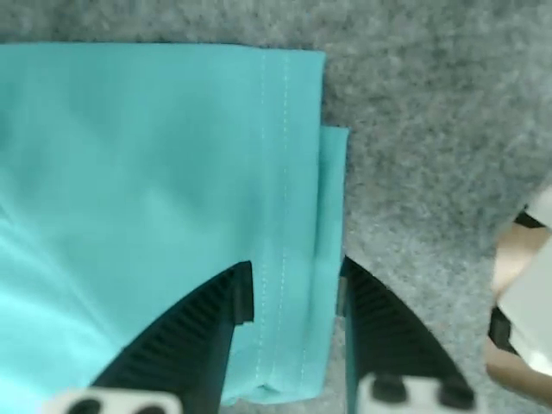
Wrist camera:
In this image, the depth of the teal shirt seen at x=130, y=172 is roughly 4.7 inches.
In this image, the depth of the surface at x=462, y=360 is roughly 6.1 inches.
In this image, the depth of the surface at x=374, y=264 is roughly 5.6 inches.
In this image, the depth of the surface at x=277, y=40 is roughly 4.4 inches.
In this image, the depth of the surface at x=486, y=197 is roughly 5.1 inches.
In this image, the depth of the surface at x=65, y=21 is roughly 4.4 inches.
